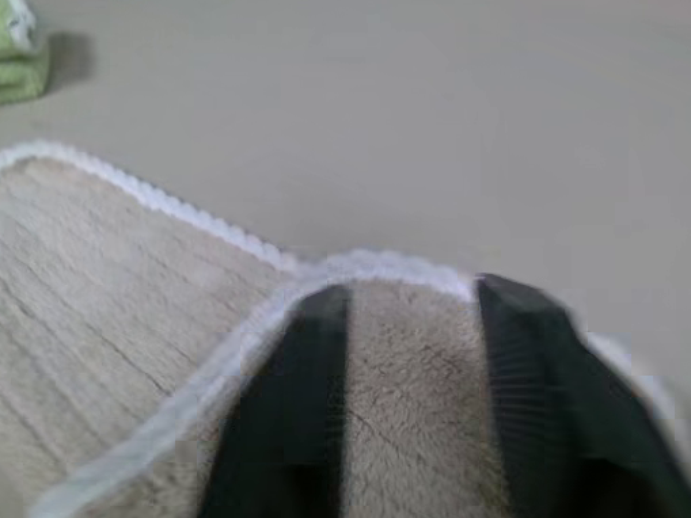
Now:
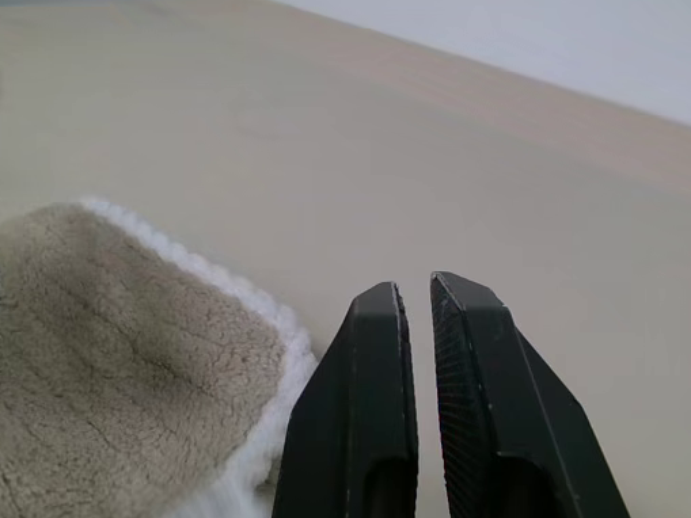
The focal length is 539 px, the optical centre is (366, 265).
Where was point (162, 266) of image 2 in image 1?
moved
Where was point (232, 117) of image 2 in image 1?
[321, 48]
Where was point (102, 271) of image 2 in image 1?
moved
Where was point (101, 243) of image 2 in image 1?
moved
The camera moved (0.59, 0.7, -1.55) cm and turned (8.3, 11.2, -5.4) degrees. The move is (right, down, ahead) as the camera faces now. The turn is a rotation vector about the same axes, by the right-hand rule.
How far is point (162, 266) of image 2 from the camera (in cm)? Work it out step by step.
Same point in image 1: it moved, so can't triangulate
Depth by eye: about 17.3 cm
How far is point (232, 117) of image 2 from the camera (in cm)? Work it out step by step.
Same point in image 1: (321, 48)
Lens distortion: small
Without the rotation = (321, 48) rotated by (-8.3, -11.2, 5.4) degrees = (234, 121)
Shift in y = 121 - 117 = 4 px, too small to triangulate
Depth by eye: about 41.5 cm
